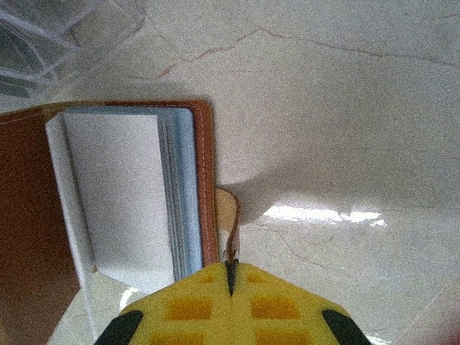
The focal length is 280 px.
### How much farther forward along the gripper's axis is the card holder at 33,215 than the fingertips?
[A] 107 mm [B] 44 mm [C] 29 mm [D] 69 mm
C

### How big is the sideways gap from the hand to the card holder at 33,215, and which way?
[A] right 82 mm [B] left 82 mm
B

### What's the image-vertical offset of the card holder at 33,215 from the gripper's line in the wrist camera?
up 5 mm

